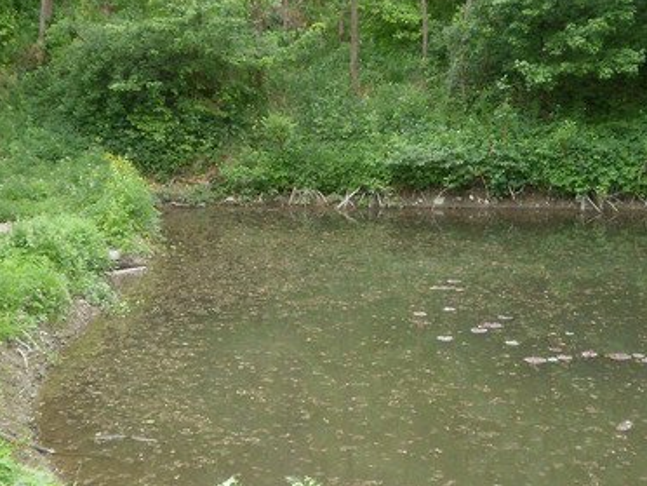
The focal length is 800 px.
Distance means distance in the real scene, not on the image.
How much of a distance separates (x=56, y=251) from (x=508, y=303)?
6.45m

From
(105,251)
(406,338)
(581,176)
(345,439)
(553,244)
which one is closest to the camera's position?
(345,439)

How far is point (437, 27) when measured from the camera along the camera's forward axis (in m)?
24.5

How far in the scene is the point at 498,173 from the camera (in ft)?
64.1

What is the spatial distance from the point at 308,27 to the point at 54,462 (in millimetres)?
20662

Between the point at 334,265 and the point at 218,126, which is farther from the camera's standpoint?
the point at 218,126

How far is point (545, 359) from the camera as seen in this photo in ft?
30.9

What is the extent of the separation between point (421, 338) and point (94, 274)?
16.4 feet

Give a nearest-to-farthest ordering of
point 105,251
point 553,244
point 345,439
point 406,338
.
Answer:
1. point 345,439
2. point 406,338
3. point 105,251
4. point 553,244

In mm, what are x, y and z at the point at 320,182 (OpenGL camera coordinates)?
(-54, 1509, -20113)

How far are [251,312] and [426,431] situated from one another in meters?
4.28

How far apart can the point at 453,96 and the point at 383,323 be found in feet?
42.9

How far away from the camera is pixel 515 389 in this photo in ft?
28.1

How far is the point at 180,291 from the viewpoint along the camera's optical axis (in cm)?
1233

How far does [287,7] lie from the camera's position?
23.9 m

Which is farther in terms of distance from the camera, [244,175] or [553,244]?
[244,175]

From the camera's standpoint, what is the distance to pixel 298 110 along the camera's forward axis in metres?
22.3

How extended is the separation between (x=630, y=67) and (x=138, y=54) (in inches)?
482

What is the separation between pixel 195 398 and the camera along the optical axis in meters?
8.41

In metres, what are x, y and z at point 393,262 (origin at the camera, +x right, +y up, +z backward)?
(1.27, -0.35, -14.37)

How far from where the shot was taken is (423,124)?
21.2 meters

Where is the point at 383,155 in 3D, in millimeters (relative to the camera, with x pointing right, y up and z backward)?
(1510, 2165, -20140)
